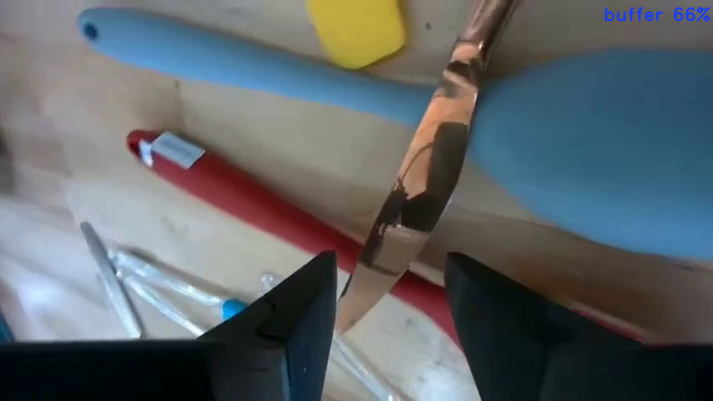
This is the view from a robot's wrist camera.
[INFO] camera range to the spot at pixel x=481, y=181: 126 mm
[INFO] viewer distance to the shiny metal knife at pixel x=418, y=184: 110 mm
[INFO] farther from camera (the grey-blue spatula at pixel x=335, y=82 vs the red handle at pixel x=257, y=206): The red handle
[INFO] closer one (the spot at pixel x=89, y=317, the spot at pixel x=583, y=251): The spot at pixel x=583, y=251
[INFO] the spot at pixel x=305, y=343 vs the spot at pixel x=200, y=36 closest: The spot at pixel x=305, y=343
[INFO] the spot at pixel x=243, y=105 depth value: 159 mm
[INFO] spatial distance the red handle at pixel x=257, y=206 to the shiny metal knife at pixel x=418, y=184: 81 mm
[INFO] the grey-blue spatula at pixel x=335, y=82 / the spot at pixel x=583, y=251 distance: 103 mm
